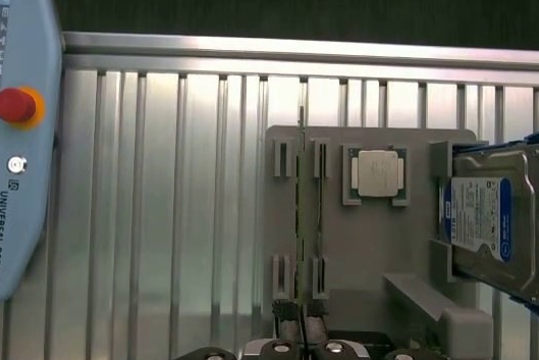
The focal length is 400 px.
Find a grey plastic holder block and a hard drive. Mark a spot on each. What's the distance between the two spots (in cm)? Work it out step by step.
Grey plastic holder block: pixel (462, 328), depth: about 25.0 cm
Hard drive: pixel (509, 196), depth: about 27.6 cm
Offset across the image: about 9.3 cm
Depth offset = 27.6 - 25.0 = 2.6 cm
Straight-line distance = sqrt(offset across the image^2 + depth offset^2) = sqrt(9.3^2 + 2.6^2) = 9.7 cm
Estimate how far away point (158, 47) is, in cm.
39.3
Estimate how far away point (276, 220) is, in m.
0.387
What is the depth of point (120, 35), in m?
0.393
